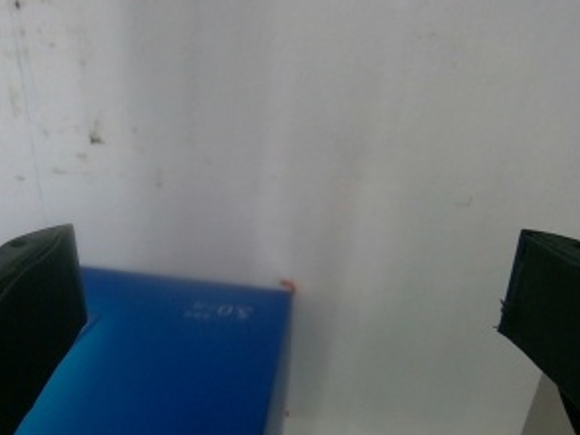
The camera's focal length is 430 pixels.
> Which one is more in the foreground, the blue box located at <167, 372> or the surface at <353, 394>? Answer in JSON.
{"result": "blue box located at <167, 372>"}
